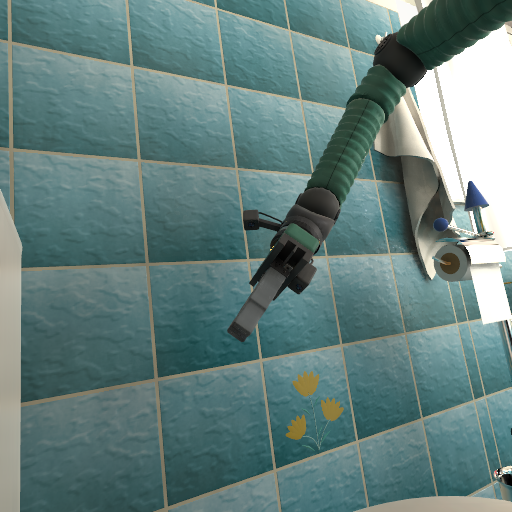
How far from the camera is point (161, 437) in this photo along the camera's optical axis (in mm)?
607

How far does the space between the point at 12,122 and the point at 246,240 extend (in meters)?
0.449

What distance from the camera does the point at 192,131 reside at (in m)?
0.756

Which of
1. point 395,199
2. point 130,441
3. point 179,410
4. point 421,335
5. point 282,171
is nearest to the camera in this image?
point 130,441

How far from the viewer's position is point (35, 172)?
1.990ft

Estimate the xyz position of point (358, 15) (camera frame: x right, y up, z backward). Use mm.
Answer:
(302, 708, -1092)

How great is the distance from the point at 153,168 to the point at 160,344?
32.5cm

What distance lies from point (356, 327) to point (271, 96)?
0.570 meters

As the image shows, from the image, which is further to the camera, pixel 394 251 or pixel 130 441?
pixel 394 251

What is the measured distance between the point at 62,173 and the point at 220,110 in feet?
1.147

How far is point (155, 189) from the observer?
2.274ft

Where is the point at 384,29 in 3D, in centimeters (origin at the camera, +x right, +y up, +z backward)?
(39.3, 69.3, -113.7)

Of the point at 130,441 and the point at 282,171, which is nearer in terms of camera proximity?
the point at 130,441

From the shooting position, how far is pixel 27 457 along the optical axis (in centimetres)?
52.2

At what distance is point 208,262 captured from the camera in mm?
710

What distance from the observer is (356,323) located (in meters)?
0.840

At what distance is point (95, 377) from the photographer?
1.909 feet

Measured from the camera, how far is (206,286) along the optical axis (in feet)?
2.288

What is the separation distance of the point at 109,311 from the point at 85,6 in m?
0.582

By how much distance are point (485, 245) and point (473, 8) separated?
0.411 meters

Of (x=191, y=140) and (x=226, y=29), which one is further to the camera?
(x=226, y=29)

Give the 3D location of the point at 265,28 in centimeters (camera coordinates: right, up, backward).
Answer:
(2.3, 55.8, -91.1)

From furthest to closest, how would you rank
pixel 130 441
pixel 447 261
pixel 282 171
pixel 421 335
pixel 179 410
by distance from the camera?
pixel 421 335
pixel 282 171
pixel 447 261
pixel 179 410
pixel 130 441
